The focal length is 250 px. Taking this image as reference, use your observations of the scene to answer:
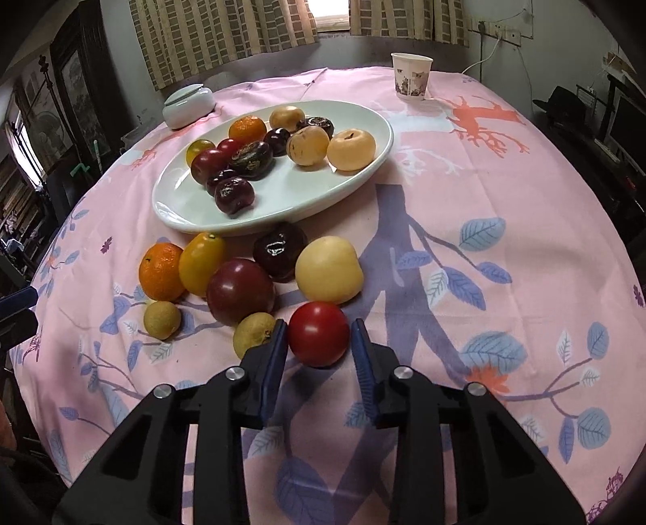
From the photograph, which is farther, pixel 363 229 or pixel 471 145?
pixel 471 145

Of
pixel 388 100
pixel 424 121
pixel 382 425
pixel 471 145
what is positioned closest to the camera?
pixel 382 425

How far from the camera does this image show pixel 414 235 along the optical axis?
0.164m

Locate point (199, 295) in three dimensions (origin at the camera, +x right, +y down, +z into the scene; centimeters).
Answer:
(-7.9, 2.1, 14.9)

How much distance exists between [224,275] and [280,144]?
0.575 feet

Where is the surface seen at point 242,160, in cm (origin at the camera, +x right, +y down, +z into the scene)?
(-7.5, -10.1, 21.8)

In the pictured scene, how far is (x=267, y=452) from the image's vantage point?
0.099 m

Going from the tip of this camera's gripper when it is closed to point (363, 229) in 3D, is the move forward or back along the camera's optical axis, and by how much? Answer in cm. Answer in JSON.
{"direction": "forward", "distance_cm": 4.7}

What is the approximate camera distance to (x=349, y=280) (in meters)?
0.129

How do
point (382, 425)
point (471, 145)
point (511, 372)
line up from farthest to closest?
point (471, 145) → point (511, 372) → point (382, 425)

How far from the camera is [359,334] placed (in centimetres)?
10.5

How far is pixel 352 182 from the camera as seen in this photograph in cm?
15.8

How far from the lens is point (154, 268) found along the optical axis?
146 millimetres

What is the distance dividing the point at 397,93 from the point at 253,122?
0.890 ft

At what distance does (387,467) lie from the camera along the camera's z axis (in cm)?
8.5

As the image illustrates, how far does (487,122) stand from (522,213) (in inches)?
7.92

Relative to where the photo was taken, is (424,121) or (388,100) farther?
(388,100)

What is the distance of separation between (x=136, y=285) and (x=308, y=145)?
0.655 ft

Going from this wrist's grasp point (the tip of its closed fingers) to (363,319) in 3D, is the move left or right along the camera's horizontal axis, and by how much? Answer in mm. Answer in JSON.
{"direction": "right", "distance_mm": 24}

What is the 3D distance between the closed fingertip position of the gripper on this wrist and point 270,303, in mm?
33

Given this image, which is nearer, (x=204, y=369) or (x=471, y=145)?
(x=204, y=369)

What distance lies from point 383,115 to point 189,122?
0.447 meters

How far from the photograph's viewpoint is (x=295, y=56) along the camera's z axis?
83.3 centimetres

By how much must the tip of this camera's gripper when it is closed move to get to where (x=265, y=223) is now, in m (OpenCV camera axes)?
(-0.035, -0.062, 0.024)

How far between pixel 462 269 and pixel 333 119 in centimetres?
24.0

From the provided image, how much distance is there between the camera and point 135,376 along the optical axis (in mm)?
126

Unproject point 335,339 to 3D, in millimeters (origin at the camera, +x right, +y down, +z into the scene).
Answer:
(7, 35, 111)
